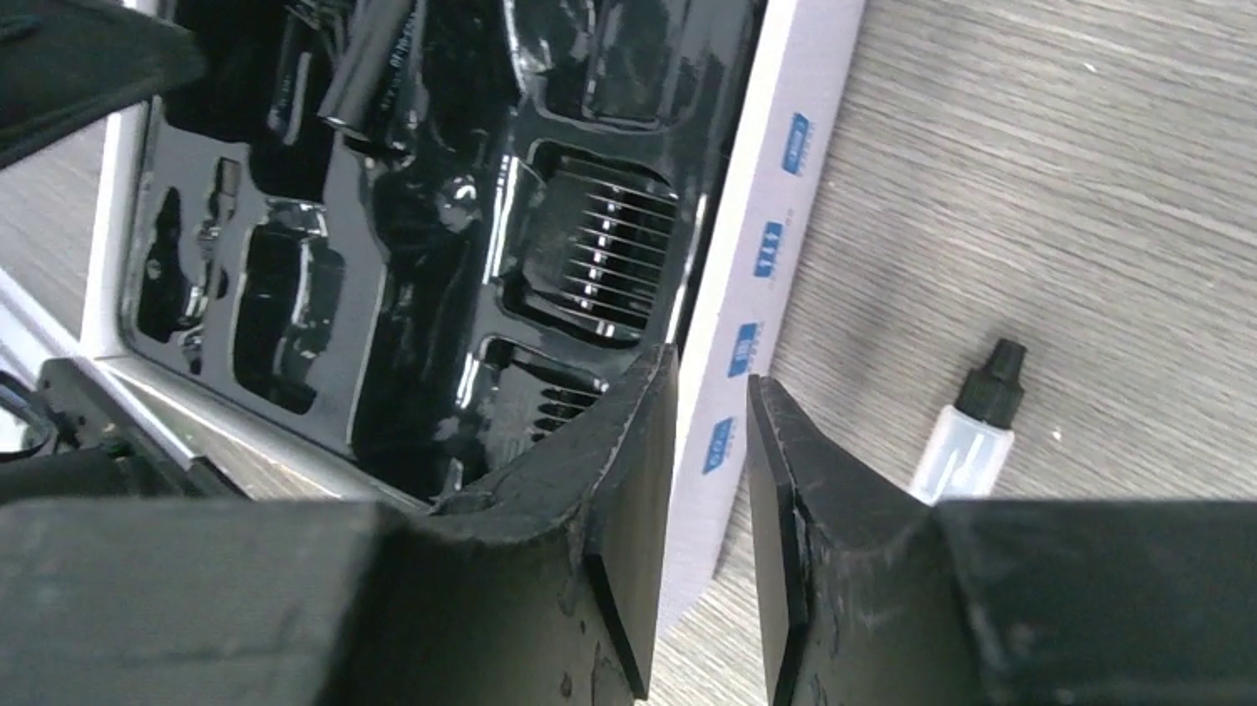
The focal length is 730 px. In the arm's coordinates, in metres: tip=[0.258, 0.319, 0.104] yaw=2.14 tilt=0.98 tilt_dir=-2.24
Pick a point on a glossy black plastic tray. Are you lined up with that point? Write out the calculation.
Glossy black plastic tray: at (436, 161)
Spot straight below the gripper: (826, 367)
Error right in the image ~ -0.120 m
Error up in the image ~ 0.067 m
Image right, in the arm's axes = (cos(yaw), sin(yaw)) = (cos(2.14), sin(2.14)) = (-0.539, 0.842)
Image up, in the arm's axes = (-sin(yaw), cos(yaw)) = (-0.842, -0.539)
Move = error right * image right + error up * image up = -0.120 * (-0.539, 0.842) + 0.067 * (-0.842, -0.539) = (0.008, -0.137) m
New position = tip + move = (0.258, 0.319) + (0.008, -0.137) = (0.266, 0.182) m
Length of the move = sqrt(0.008**2 + (-0.137)**2) = 0.137 m
Lined up (within 0.02 m)? 0.137 >= 0.02, so no
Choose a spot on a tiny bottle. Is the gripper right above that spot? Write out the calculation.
Tiny bottle: at (968, 447)
Spot straight below the gripper: (826, 367)
Error right in the image ~ 0.046 m
Error up in the image ~ -0.020 m
Image right, in the arm's axes = (cos(yaw), sin(yaw)) = (cos(2.14), sin(2.14)) = (-0.539, 0.842)
Image up, in the arm's axes = (-sin(yaw), cos(yaw)) = (-0.842, -0.539)
Move = error right * image right + error up * image up = 0.046 * (-0.539, 0.842) + (-0.020) * (-0.842, -0.539) = (-0.008, 0.050) m
New position = tip + move = (0.258, 0.319) + (-0.008, 0.050) = (0.250, 0.369) m
Length of the move = sqrt((-0.008)**2 + 0.050**2) = 0.051 m
Lined up (within 0.02 m)? 0.051 >= 0.02, so no
